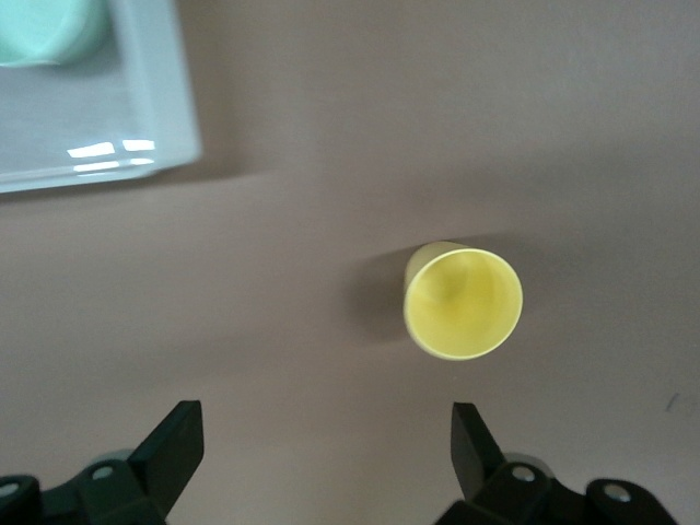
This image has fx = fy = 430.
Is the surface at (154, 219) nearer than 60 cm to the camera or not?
Yes.
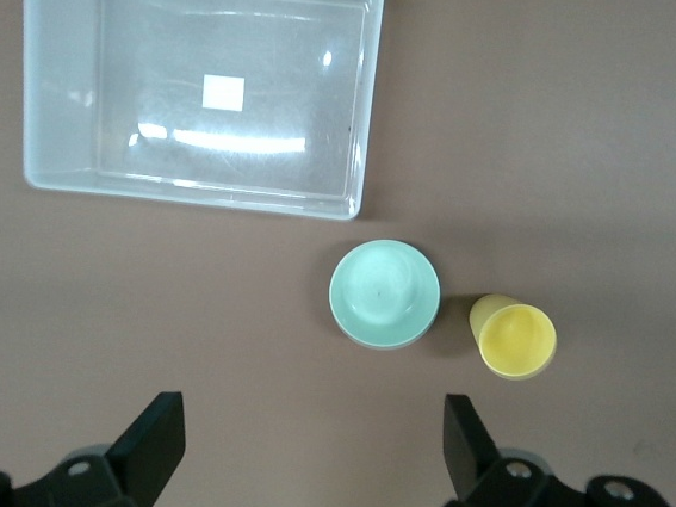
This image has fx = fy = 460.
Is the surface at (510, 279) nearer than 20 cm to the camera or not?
No.
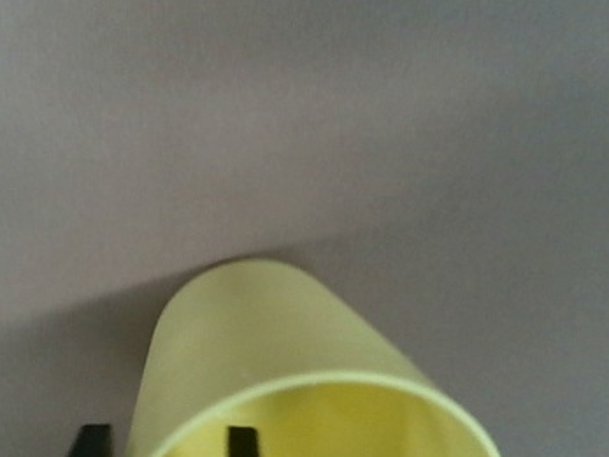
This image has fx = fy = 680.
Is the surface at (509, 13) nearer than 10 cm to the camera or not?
No.
